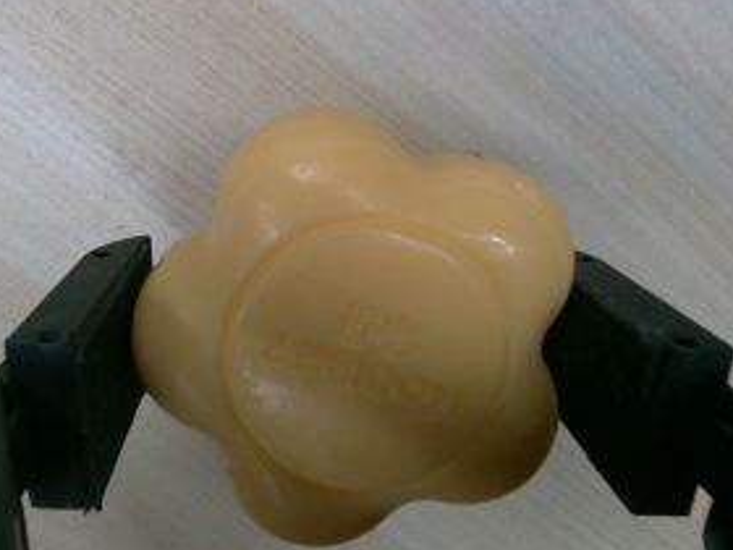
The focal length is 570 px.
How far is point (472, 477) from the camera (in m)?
0.076
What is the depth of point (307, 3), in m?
0.115
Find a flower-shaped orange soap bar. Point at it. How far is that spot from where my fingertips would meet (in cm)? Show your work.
Where the fingertips would meet: at (329, 273), depth ~ 11.2 cm
Flower-shaped orange soap bar: at (344, 315), depth ~ 7.0 cm
Forward = object depth - fingertip depth = 7.0 - 11.2 = -4.2 cm
Right of the fingertips ~ -0.1 cm
Down from the fingertips ~ 0.3 cm
Total distance = sqrt(forward**2 + right**2 + down**2) = sqrt((-4.2)**2 + (-0.1)**2 + 0.3**2) = 4.2 cm
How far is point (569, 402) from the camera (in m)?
0.081
